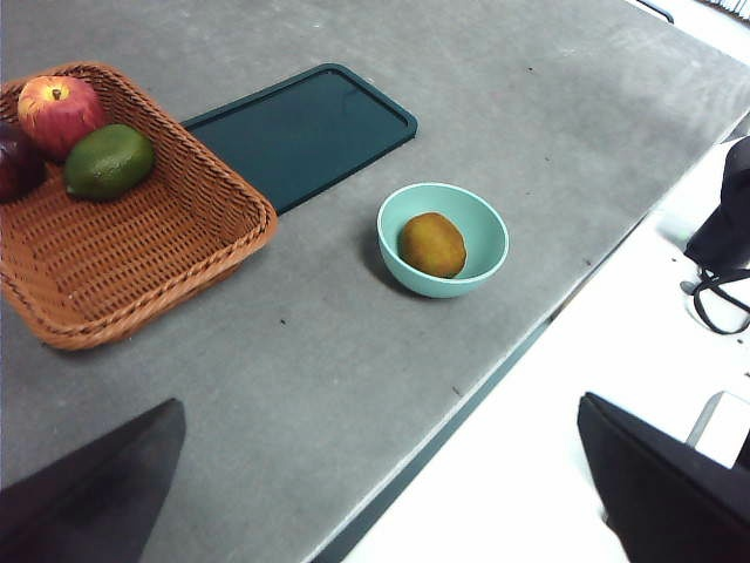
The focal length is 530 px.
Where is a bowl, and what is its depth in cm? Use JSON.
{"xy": [481, 223], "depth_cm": 51.0}
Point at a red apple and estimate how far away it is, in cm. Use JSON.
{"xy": [61, 110], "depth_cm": 46.1}
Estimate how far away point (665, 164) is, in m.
0.69
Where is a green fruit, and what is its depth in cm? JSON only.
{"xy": [113, 157], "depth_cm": 46.1}
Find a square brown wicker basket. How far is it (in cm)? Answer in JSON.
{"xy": [89, 270], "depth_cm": 44.6}
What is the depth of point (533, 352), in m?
0.48
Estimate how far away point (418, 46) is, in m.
0.77
